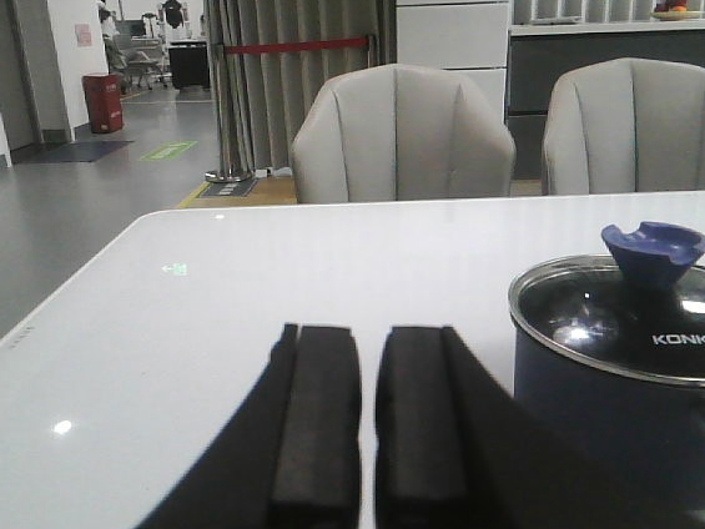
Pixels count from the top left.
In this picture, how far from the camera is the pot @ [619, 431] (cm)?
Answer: approximately 33.2cm
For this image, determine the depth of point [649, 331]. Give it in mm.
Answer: approximately 336mm
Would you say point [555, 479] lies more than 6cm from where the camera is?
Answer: yes
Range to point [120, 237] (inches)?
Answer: approximately 31.9in
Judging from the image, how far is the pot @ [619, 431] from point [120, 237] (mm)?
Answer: approximately 664mm
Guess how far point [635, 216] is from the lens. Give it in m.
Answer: approximately 0.816m
